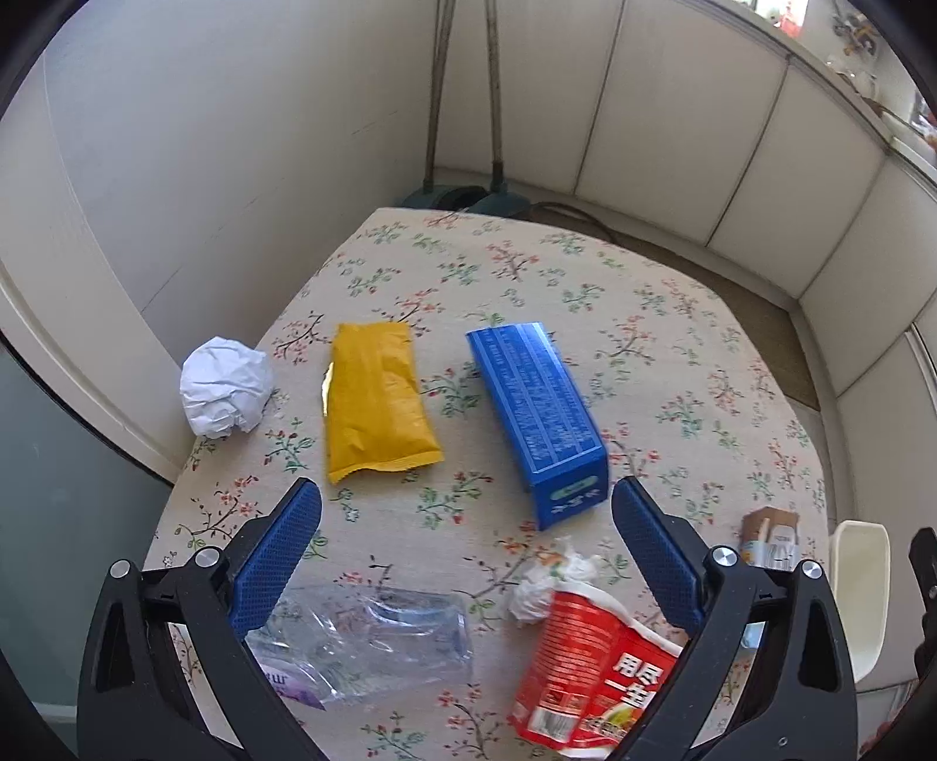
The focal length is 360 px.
- Using a camera-centered coordinate system with x right, y down, z forward, where is the red noodle cup, in inches?
= (2.3, 5.4, 4.8)
- xyz of the crumpled white paper ball relative to the camera, in inches, axes x right, y down, z forward.
= (-6.2, 0.1, 7.7)
- Please state where the yellow packet is relative to the camera as three numbers (x, y, z) in inches, using axes x right, y down, z forward.
= (-2.4, 0.5, 9.3)
